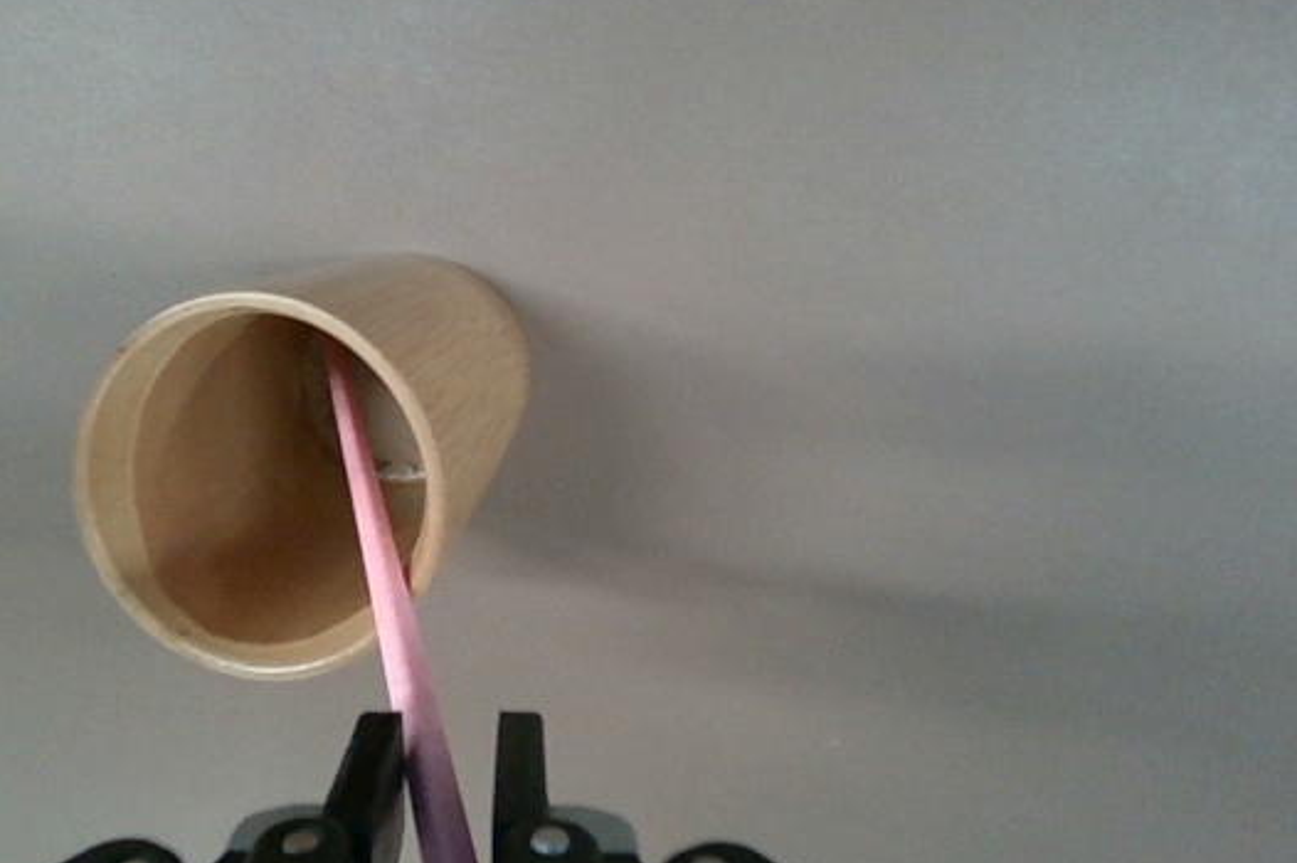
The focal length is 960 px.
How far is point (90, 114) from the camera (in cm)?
30.7
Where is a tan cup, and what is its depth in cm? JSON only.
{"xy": [210, 479], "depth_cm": 24.7}
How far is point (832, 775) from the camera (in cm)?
32.8
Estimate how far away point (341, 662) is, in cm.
20.3
